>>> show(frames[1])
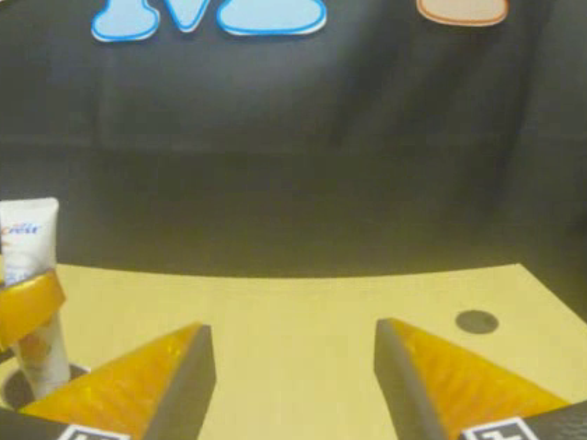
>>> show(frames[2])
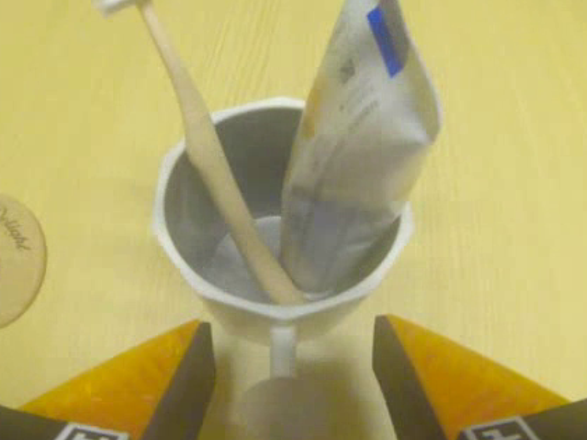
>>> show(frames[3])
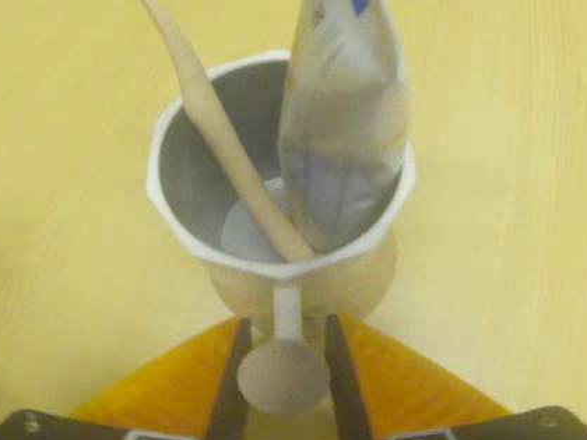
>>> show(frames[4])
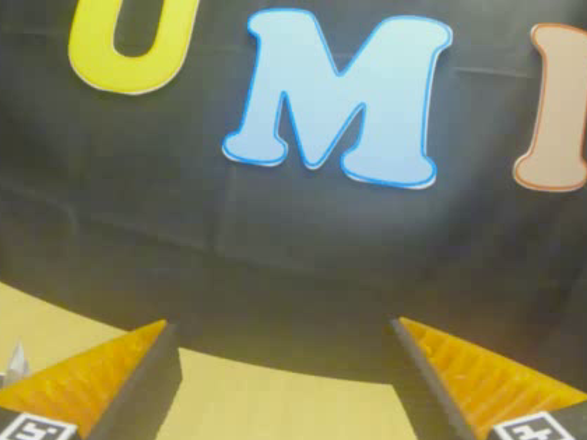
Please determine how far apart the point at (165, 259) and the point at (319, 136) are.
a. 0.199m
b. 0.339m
b. 0.339m
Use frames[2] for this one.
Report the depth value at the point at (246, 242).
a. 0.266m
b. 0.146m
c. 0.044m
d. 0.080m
b. 0.146m
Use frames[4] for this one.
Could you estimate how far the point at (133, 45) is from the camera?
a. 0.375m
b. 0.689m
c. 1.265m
b. 0.689m
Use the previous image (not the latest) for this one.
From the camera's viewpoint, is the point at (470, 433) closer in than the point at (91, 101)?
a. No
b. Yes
b. Yes
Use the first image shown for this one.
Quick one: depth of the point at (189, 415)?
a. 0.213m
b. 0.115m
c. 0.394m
b. 0.115m
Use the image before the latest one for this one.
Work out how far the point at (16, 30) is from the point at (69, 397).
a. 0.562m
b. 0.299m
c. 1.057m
b. 0.299m
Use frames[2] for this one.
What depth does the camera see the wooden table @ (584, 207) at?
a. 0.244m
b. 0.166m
a. 0.244m
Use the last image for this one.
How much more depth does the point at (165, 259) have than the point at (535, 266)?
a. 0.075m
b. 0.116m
b. 0.116m
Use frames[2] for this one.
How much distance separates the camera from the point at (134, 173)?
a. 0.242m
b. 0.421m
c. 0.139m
a. 0.242m
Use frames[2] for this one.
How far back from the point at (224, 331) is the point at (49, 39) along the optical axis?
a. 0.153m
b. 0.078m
b. 0.078m
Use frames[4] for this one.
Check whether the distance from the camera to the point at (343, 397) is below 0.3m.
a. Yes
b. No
b. No
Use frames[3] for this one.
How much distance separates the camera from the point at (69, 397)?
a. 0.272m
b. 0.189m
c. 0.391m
b. 0.189m
